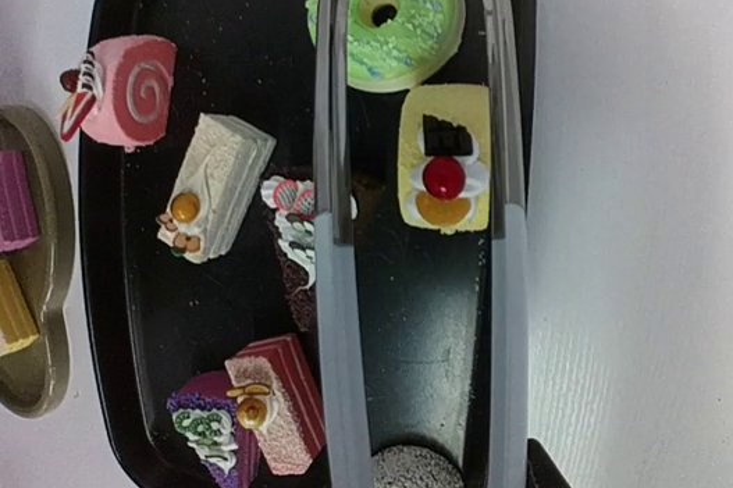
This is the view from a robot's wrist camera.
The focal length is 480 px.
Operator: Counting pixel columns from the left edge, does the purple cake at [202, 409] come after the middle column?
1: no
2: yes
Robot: 1
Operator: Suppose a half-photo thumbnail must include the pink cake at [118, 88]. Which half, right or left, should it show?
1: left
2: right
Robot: 1
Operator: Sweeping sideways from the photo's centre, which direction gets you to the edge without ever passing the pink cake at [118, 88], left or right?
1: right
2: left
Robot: 1
